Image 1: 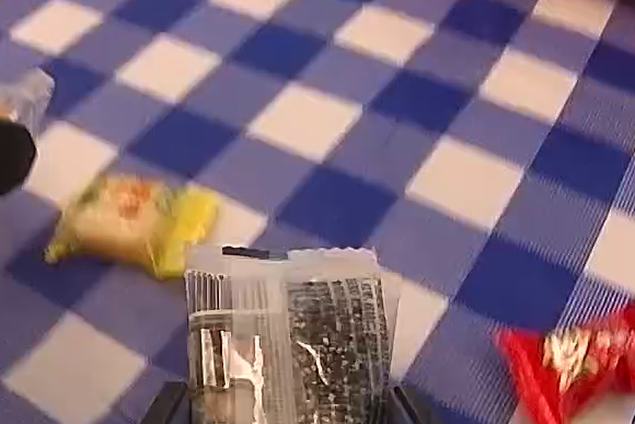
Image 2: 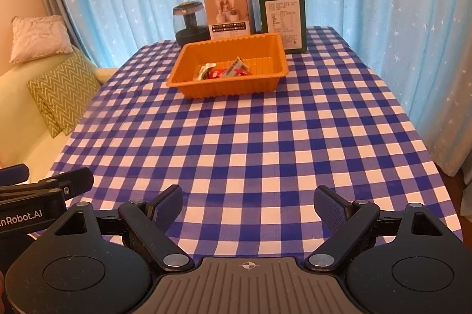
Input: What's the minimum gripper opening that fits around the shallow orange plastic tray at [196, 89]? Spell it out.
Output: eleven inches
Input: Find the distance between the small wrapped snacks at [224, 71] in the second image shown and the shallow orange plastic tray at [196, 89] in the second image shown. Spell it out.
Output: four inches
